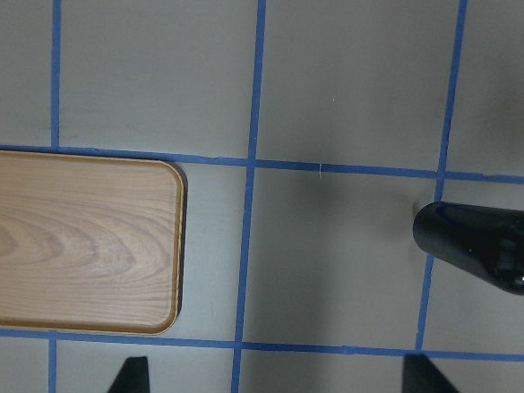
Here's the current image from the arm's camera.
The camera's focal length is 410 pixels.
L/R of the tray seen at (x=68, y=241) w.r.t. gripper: Left.
